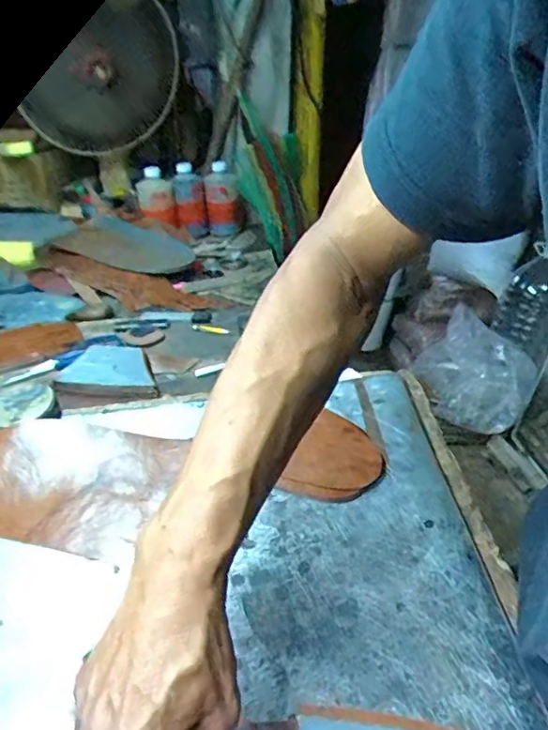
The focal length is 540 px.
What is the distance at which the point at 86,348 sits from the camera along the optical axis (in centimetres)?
72.2

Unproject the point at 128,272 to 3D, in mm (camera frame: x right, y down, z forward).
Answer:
(-260, -164, 959)

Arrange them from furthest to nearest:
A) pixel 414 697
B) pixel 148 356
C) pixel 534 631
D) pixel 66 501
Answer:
pixel 148 356
pixel 66 501
pixel 414 697
pixel 534 631

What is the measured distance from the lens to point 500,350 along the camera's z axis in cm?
171.9

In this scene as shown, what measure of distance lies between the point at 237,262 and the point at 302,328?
2.525 feet

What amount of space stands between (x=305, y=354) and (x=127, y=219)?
36.24 inches

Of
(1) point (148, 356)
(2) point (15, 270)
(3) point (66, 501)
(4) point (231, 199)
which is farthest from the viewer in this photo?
(4) point (231, 199)

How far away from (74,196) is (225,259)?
17.11 inches

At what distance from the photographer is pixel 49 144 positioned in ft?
3.57

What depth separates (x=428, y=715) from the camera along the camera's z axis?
0.33m

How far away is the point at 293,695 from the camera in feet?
1.12

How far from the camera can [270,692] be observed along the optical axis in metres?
0.34

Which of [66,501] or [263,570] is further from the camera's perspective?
[66,501]

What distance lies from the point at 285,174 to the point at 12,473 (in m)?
0.98

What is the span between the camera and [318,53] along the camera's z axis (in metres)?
1.22

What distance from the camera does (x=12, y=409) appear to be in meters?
0.58

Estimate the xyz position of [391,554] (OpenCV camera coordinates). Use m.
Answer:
(0.092, 0.148, 0.423)

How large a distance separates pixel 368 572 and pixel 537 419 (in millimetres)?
1591

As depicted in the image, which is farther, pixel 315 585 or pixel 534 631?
pixel 315 585

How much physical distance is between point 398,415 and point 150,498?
0.835 ft

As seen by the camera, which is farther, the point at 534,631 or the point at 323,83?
the point at 323,83

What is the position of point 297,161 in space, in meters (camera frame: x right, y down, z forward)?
(0.058, -0.489, 1.298)

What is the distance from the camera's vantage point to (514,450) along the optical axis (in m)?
1.78
